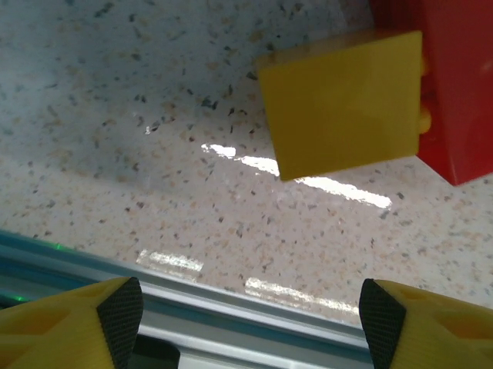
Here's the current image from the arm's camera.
### To hide the yellow brick at [343, 108], which half of the photo should you cover, the left or right?
Options: right | left
right

### In a pixel editor, which arrow, right or left, would you hold to drag a marker placed on the red brick at [458, 84] over to the yellow brick at [343, 108]?
Options: left | right
left

### Which way does the red brick at [458, 84] travel if it's shoved outward, away from the photo's middle, left or right?
Options: left | right
right

